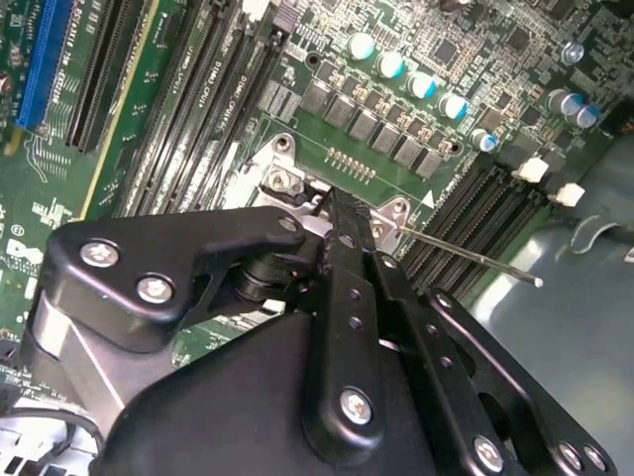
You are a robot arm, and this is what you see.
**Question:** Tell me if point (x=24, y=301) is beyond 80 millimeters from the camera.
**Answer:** yes

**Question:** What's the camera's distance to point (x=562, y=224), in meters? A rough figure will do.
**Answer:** roughly 0.17 meters

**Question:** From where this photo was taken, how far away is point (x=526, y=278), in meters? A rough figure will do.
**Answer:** roughly 0.18 meters

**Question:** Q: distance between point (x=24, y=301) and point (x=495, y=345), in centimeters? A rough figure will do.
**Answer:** roughly 20 centimeters

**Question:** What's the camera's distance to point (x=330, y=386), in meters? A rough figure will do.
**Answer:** roughly 0.07 meters

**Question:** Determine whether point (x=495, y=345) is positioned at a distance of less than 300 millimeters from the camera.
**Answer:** yes

